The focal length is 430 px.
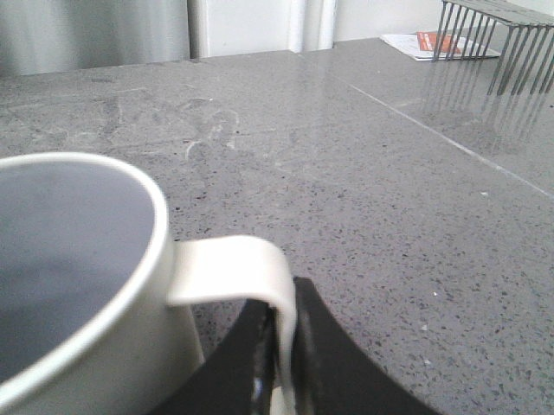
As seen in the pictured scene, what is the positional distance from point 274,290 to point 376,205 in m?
0.215

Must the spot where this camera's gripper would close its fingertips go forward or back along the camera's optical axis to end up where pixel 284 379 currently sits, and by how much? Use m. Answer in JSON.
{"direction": "back", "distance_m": 0.020}

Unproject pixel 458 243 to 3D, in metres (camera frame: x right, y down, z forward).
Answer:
(0.114, 0.028, 0.265)

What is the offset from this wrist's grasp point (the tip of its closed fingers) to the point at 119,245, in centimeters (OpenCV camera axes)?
(-4.6, -1.9, 0.2)

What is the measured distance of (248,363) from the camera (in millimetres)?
75

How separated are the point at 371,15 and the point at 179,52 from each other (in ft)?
0.870

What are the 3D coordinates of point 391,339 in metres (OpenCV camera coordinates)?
(0.055, 0.067, 0.201)

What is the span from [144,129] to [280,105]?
13.8 cm

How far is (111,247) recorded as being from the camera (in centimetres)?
12.0

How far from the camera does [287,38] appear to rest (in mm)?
542

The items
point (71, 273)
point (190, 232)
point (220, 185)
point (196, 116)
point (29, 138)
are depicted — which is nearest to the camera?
point (71, 273)

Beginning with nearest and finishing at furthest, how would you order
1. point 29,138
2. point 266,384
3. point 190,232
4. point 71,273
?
point 266,384 → point 71,273 → point 190,232 → point 29,138

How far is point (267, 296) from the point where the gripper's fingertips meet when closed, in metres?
0.029

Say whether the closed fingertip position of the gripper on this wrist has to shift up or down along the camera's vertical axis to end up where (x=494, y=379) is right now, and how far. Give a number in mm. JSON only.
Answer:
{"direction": "down", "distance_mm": 48}

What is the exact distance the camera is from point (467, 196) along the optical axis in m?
0.311

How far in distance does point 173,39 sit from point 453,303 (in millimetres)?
438

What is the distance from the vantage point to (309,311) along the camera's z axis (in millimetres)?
94

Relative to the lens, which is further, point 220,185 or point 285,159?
point 285,159

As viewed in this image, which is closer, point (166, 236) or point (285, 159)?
point (166, 236)

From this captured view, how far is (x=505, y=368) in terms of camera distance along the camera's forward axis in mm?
193

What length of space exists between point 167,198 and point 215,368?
21.7cm

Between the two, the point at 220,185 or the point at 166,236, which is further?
the point at 220,185

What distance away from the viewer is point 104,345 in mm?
73

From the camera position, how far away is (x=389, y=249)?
25.5cm

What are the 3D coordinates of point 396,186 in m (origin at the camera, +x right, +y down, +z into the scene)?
(0.091, -0.008, 0.316)

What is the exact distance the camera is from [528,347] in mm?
204

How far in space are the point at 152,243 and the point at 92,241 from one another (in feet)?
0.145
